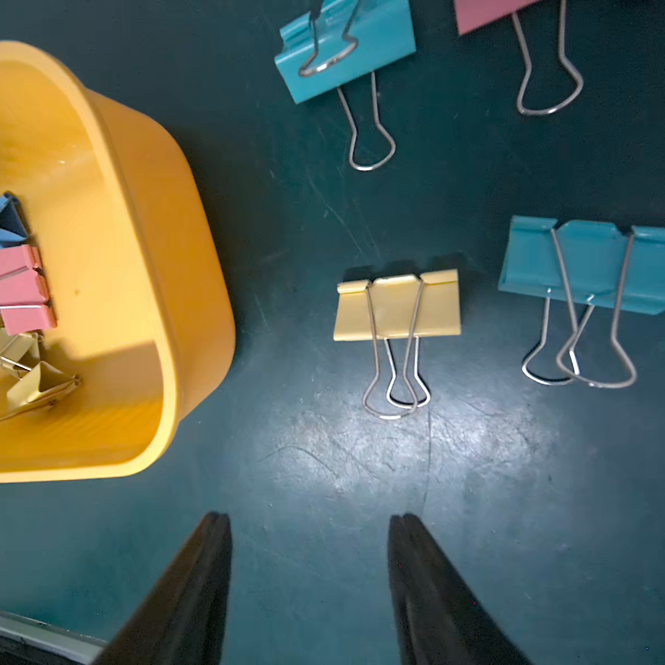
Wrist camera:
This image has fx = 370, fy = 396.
How far across, left or right, is the pale clip @ [398, 306] from the jaws? Report lengths in cm. Number only. Use signs: + is left. -> -4.0
Given the gripper's current pointing direction, how far ahead of the fingertips is the pale clip @ [398, 306]? Report lengths in cm. Number only. -> 8.1
